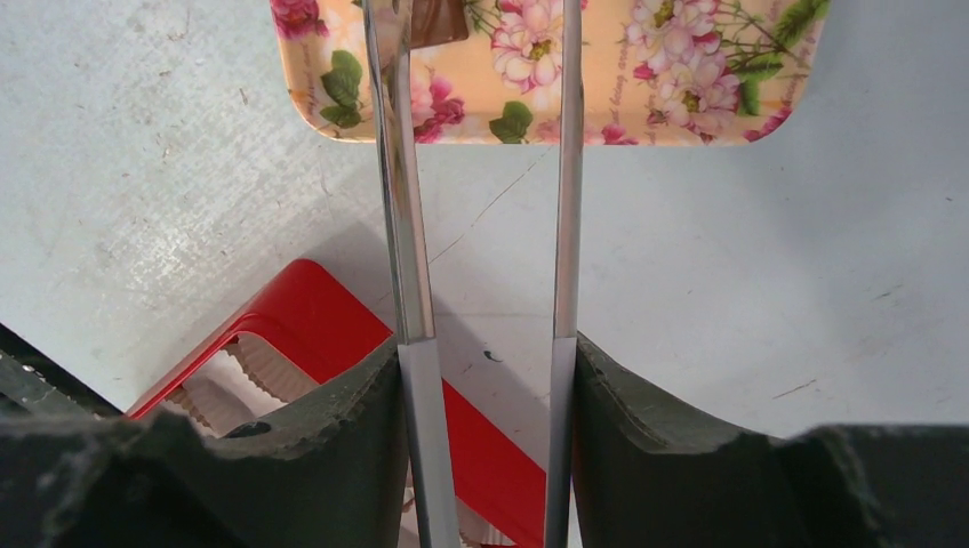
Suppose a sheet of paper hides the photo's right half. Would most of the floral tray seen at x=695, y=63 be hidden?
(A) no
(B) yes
B

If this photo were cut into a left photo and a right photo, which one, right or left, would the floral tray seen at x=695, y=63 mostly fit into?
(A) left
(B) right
B

